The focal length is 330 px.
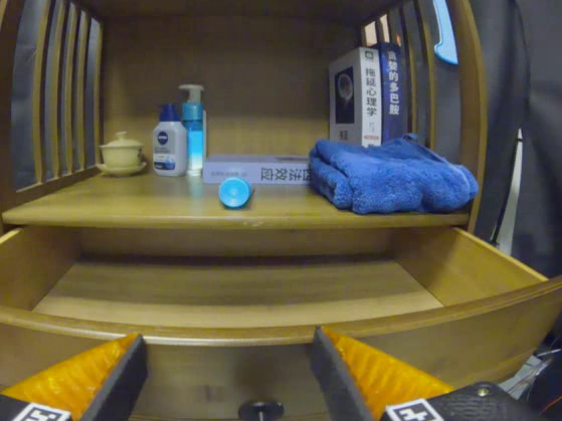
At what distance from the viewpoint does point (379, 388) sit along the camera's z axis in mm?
95

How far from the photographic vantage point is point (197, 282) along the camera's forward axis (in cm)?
38.8

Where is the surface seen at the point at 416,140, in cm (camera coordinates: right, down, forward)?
(20.4, -11.8, 45.1)

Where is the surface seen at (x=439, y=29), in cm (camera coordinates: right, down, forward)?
(46.1, -56.3, 69.6)

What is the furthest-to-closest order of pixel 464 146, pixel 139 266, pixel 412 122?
pixel 412 122
pixel 139 266
pixel 464 146

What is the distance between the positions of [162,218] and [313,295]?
0.204 metres

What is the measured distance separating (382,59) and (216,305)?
467 millimetres

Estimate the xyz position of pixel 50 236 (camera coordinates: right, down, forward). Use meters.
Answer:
(-0.281, 0.037, 0.333)

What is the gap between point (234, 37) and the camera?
1.844 feet

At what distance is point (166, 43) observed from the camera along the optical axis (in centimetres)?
53.9

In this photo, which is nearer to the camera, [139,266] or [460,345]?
[460,345]

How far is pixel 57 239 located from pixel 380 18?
0.684m

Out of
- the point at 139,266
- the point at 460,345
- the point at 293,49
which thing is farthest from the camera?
the point at 293,49

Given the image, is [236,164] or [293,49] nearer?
[236,164]

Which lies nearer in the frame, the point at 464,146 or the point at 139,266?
the point at 464,146

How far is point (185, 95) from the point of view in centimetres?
57.4

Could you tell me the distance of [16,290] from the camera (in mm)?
251

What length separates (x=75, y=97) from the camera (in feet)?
1.417

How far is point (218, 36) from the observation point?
0.556 meters

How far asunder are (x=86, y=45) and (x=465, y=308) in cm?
63.4

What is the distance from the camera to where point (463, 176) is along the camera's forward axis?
0.325 metres

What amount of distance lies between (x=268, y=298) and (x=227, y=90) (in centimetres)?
45.1

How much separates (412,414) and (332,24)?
0.730 m
